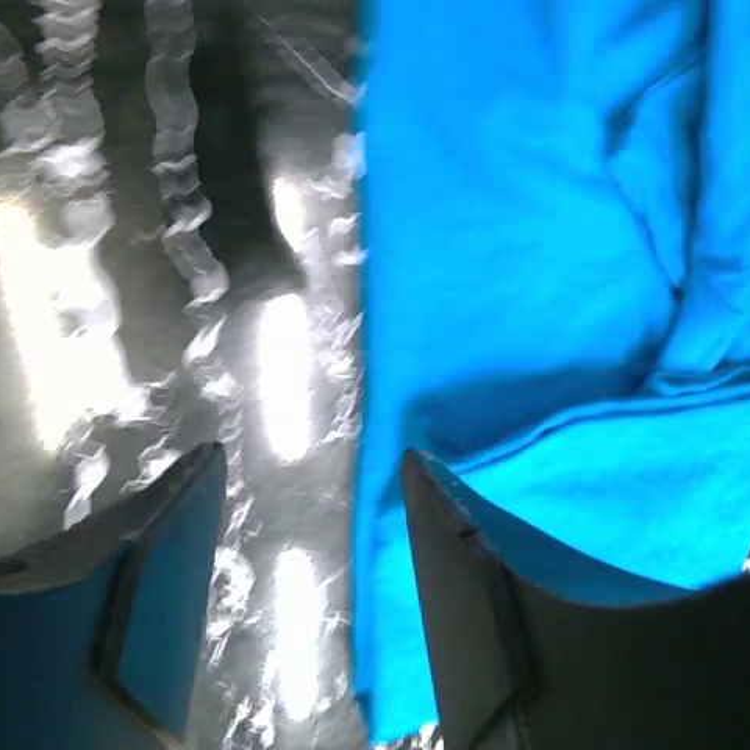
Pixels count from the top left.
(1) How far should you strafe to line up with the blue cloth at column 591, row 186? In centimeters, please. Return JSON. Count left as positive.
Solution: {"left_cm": -9.1}
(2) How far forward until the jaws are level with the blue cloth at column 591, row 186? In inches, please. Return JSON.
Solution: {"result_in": 3.8}
